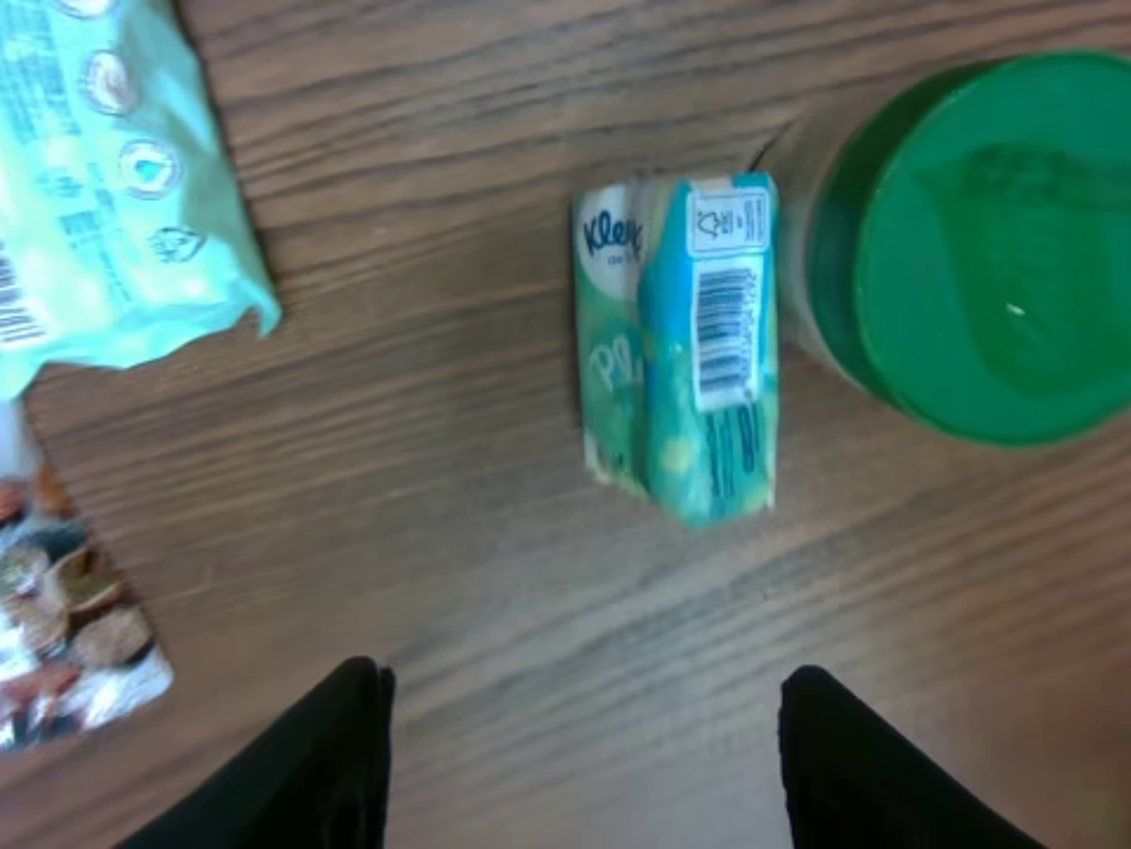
**Question:** Quick question, how long is the mint packet located at <672, 237>? A rough figure will do.
**Answer:** 7 cm

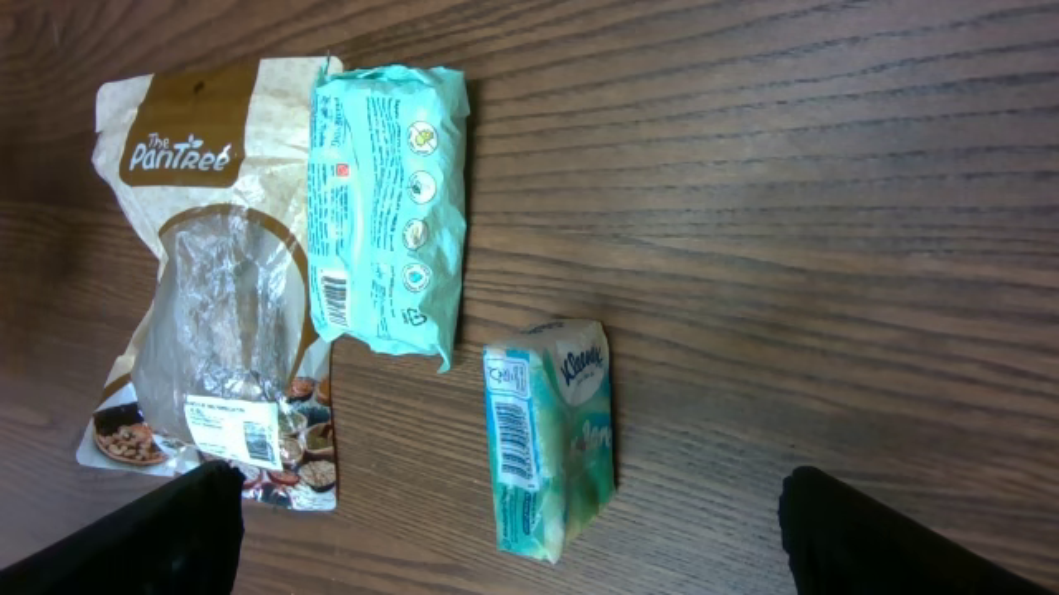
**Question:** Quick question, how long is the soft green plastic snack packet located at <388, 223>? A rough figure will do.
**Answer:** 12 cm

